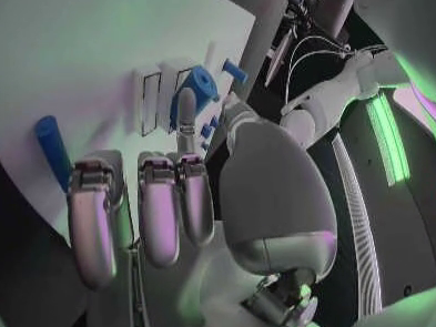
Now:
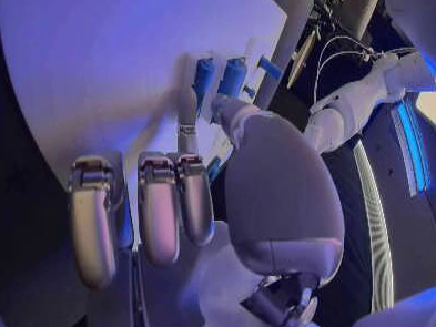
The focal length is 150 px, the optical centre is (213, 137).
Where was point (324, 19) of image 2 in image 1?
[299, 18]
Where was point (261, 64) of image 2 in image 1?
[225, 69]
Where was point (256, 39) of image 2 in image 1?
[218, 45]
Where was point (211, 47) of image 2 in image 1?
[164, 59]
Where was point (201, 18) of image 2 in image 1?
[148, 35]
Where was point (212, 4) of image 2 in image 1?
[160, 20]
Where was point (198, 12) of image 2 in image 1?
[144, 30]
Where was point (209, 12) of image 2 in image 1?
[157, 28]
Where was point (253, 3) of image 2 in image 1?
[211, 11]
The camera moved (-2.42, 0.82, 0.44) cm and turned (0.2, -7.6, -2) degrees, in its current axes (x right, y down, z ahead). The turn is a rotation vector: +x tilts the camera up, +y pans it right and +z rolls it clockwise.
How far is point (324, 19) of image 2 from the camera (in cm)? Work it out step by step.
In image 1: (299, 18)
Lens distortion: too large to triangulate
Estimated depth ≈ 58.8 cm
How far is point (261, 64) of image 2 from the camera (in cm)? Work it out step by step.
In image 1: (225, 69)
Lens distortion: too large to triangulate
Estimated depth ≈ 22.8 cm
